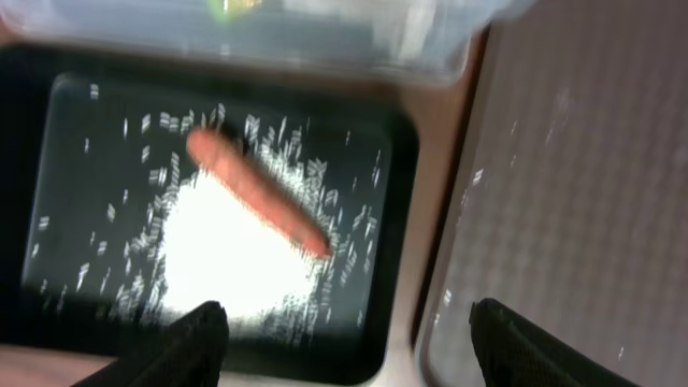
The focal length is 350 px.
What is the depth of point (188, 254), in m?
0.250
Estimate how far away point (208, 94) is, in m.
0.248
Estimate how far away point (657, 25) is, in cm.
26.9
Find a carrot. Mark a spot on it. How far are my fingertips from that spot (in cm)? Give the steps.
Where the fingertips would meet: at (342, 317), depth ≈ 9.5 cm
Carrot: at (255, 194), depth ≈ 23.0 cm
Forward = object depth - fingertip depth = 23.0 - 9.5 = 13.5 cm
Right of the fingertips ≈ -5.9 cm
Down from the fingertips ≈ -3.4 cm
Total distance = √(forward² + right² + down²) = √(13.5² + (-5.9)² + (-3.4)²) = 15.1 cm
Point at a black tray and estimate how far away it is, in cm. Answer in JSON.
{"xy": [65, 184], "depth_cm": 24.5}
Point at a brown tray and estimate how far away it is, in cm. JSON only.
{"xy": [582, 184], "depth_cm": 26.7}
